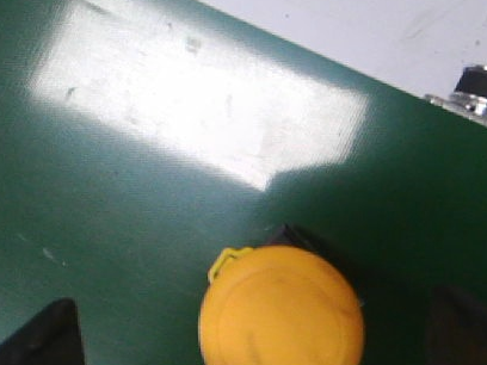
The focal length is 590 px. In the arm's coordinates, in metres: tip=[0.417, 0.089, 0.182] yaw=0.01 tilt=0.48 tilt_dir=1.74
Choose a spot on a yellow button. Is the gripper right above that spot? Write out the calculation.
Yellow button: at (281, 314)
Going straight down, the gripper lands at: (269, 329)
Offset right in the image ≈ 0.003 m
Offset up in the image ≈ 0.003 m
Image right, in the arm's axes = (cos(yaw), sin(yaw)) = (cos(0.01), sin(0.01)) = (1.000, 0.010)
Image up, in the arm's axes = (-sin(yaw), cos(yaw)) = (-0.010, 1.000)
Move = offset right × image right + offset up × image up = 0.003 × (1.000, 0.010) + 0.003 × (-0.010, 1.000) = (0.003, 0.003) m
Target = tip + move = (0.417, 0.089) + (0.003, 0.003) = (0.420, 0.092) m
Length of the move = √(0.003² + 0.003²) = 0.004 m
Lined up (within 0.02 m)? 0.004 < 0.02, so yes
